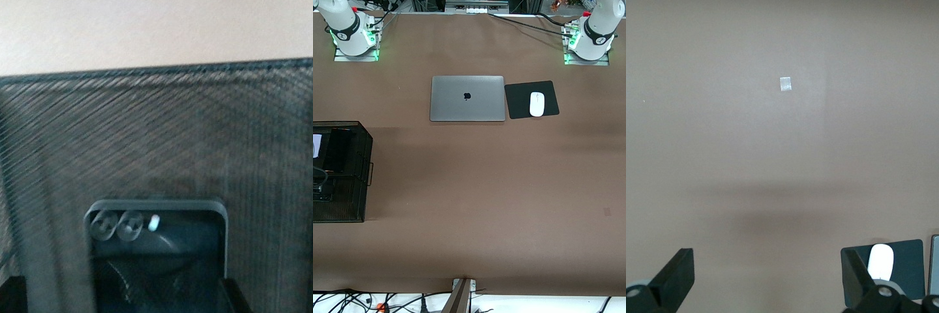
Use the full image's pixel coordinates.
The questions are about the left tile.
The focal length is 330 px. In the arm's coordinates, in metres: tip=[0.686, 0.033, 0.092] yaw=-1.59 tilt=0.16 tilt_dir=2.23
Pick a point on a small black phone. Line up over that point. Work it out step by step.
Small black phone: pixel (157, 259)
Where the gripper would land: (142, 232)
Error right in the image ≈ 0.009 m
Error up in the image ≈ -0.021 m
Image right, in the arm's axes = (cos(yaw), sin(yaw)) = (cos(-1.59), sin(-1.59)) = (-0.019, -1.000)
Image up, in the arm's axes = (-sin(yaw), cos(yaw)) = (1.000, -0.019)
Move = error right × image right + error up × image up = 0.009 × (-0.019, -1.000) + (-0.021) × (1.000, -0.019) = (-0.021, -0.009) m
Target = tip + move = (0.686, 0.033) + (-0.021, -0.009) = (0.665, 0.024) m
Distance to move = √((-0.021)² + (-0.009)²) = 0.023 m
Lined up before moving (within 0.02 m)? 0.023 ≥ 0.02, so no
